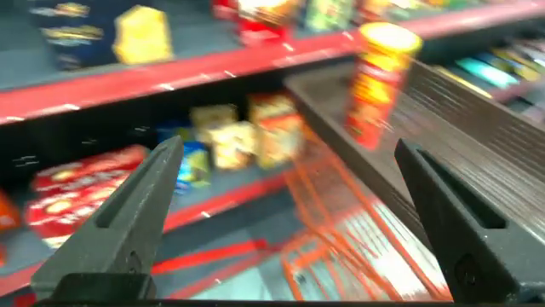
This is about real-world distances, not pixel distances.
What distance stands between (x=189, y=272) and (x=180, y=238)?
0.128 meters

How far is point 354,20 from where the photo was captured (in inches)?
23.79

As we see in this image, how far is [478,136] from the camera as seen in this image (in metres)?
0.576

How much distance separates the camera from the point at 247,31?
48.8 cm

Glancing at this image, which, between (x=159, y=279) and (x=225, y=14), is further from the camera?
(x=159, y=279)

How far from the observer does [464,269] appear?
8.1cm

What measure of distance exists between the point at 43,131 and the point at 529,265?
0.890 m

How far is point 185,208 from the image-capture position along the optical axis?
74.9 centimetres

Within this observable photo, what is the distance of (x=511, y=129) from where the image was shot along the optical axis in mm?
524

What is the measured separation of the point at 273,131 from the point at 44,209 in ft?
1.777

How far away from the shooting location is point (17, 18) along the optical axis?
1.745ft

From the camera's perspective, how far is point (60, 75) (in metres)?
0.415

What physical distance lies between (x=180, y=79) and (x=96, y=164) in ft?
1.172

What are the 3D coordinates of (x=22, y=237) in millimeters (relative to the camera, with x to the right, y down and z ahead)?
(-593, 188, 656)

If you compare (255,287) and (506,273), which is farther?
(255,287)

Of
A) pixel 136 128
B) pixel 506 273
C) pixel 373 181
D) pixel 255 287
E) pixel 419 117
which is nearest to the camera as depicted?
pixel 506 273

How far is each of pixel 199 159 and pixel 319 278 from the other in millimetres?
659

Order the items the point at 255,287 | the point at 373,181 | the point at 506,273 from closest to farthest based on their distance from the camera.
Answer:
the point at 506,273 → the point at 373,181 → the point at 255,287

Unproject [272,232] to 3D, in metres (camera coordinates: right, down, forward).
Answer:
(-0.001, 0.295, 1.097)

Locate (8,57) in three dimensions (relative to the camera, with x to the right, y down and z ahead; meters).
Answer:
(-0.424, -0.161, 0.442)

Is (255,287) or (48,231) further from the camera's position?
(255,287)

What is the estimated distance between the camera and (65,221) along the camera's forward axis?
0.594 m

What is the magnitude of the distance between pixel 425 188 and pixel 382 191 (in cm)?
38.3
